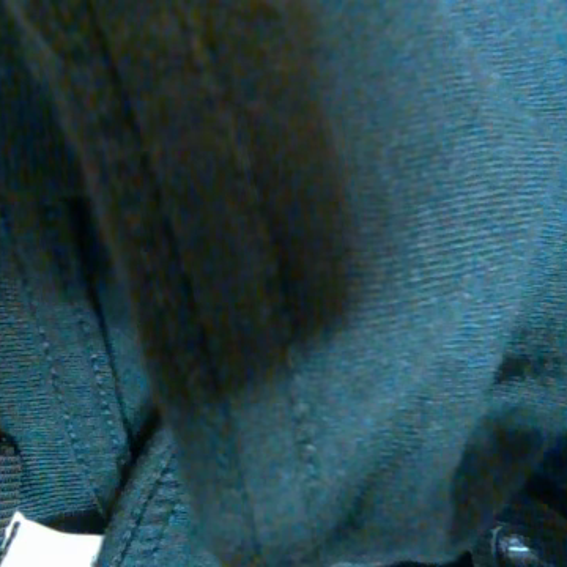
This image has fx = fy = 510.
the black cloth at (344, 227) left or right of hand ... Right
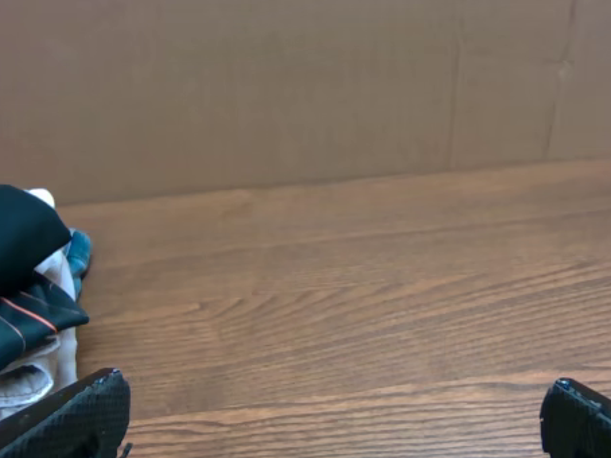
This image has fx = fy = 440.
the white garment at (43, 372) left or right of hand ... Left
